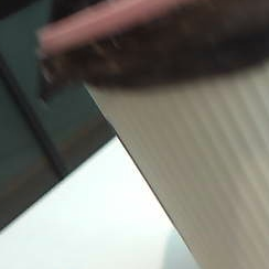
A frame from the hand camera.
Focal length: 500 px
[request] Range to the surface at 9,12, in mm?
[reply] roughly 3256 mm
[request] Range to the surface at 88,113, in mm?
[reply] roughly 3490 mm
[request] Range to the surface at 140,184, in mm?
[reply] roughly 767 mm
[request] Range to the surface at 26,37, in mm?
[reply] roughly 3299 mm
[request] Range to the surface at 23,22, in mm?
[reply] roughly 3300 mm
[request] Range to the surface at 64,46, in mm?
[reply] roughly 304 mm
